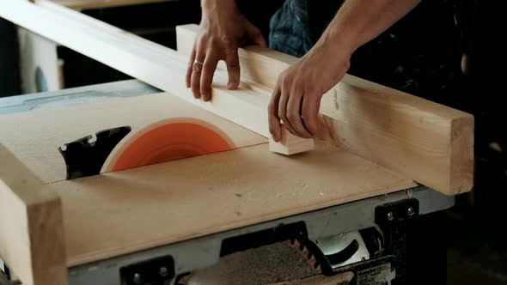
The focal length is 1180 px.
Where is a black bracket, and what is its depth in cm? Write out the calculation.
Pixel: (396, 211)
Edge pixels: (375, 217), (418, 205)
Apparent span = √((418 − 375)² + (217 − 205)²) = 45 px
Real span ≈ 6.2 cm
Distance = focal length × real span / apparent span = 1180 × 6.2 / 45 = 162.6 cm
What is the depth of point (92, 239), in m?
1.474
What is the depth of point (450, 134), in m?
1.590
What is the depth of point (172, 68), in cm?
204.7
